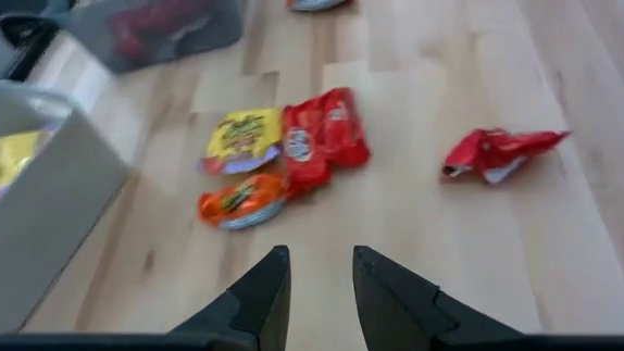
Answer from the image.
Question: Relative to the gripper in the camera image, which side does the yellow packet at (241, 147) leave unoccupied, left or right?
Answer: right

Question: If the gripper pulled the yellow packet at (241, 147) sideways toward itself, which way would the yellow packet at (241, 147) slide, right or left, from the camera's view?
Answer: right

